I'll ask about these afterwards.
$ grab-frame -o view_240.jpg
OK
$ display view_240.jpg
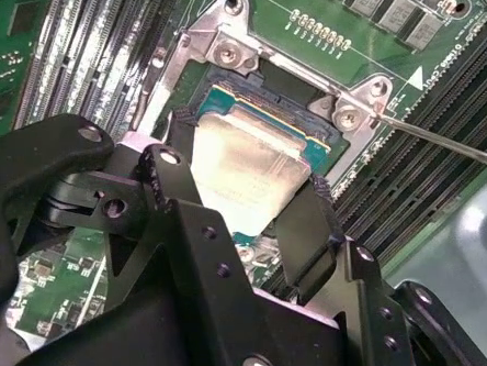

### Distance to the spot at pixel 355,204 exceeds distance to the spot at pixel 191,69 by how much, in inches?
roughly 1.4 in

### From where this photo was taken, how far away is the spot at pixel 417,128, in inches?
roughly 6.0 in

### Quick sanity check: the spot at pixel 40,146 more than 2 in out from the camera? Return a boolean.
true

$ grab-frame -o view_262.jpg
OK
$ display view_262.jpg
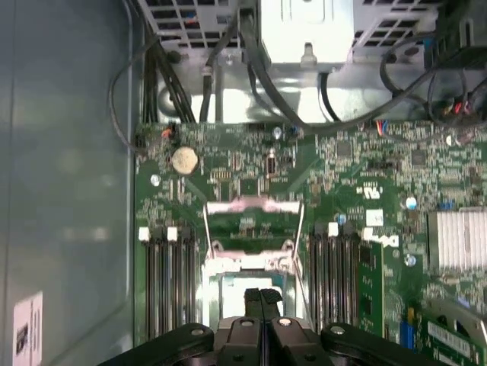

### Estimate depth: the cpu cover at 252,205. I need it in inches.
roughly 9.1 in

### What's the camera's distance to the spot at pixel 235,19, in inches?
roughly 8.1 in

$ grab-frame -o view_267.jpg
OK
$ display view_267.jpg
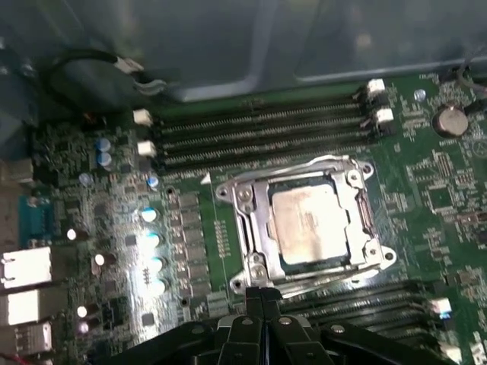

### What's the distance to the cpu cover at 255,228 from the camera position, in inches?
roughly 7.0 in

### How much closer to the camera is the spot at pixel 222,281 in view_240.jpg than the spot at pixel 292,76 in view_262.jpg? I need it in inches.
6.9 in

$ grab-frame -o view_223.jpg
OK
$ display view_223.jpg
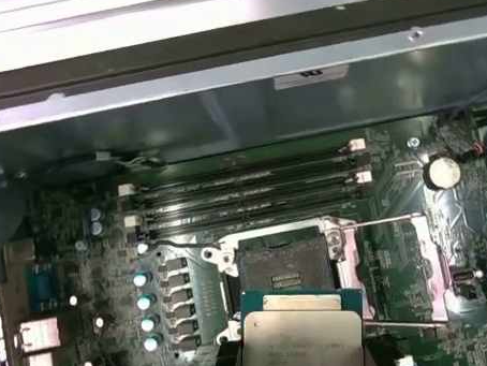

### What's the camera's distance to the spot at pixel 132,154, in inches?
roughly 10.4 in

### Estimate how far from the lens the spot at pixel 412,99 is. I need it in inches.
roughly 9.2 in

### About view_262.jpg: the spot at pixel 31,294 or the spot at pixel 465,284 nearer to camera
the spot at pixel 31,294

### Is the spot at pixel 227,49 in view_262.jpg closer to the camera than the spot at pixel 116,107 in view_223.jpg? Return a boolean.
false

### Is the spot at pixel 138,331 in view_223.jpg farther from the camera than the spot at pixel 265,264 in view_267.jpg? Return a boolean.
true

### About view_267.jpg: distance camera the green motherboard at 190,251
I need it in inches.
roughly 6.8 in

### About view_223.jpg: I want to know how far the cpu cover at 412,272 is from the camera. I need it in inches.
roughly 10.4 in

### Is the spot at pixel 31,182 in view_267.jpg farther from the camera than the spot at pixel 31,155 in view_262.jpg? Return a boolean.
true

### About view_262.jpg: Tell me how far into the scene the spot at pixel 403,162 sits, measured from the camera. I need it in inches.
roughly 9.2 in

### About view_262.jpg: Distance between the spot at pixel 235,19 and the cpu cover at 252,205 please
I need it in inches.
roughly 5.2 in

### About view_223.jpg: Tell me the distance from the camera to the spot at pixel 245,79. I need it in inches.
roughly 5.3 in

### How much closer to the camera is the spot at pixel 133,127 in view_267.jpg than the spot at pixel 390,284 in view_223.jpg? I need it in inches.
2.9 in

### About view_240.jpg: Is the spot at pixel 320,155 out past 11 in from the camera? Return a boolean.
false

